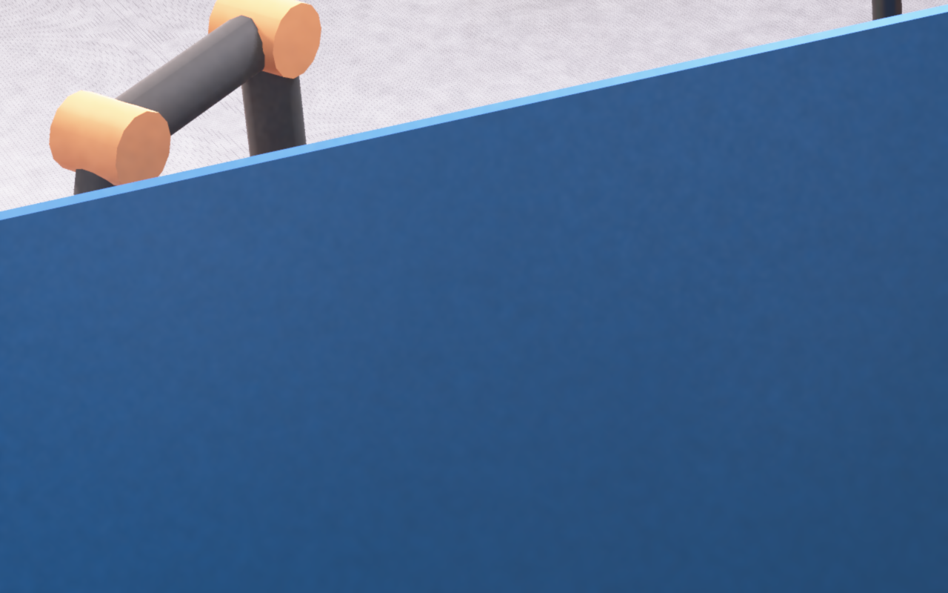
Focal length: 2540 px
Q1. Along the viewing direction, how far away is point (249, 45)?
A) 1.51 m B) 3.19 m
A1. B

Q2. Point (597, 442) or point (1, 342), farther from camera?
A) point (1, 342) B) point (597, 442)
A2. B

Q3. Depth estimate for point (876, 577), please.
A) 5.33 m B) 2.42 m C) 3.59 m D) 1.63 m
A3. C

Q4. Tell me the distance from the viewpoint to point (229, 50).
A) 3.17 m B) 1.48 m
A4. A

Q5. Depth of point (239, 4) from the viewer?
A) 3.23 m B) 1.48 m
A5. A

